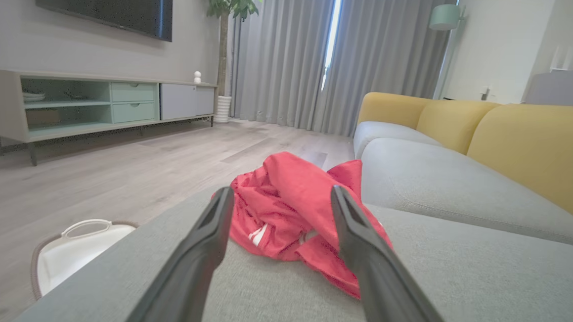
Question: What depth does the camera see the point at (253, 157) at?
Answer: Looks like 201.6 centimetres.

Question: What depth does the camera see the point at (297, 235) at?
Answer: Looks like 30.6 centimetres.

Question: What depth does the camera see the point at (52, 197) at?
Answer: Looks like 103.7 centimetres.

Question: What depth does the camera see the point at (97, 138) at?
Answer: Looks like 195.0 centimetres.

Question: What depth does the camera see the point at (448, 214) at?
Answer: Looks like 63.3 centimetres.

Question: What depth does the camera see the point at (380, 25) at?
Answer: Looks like 333.8 centimetres.

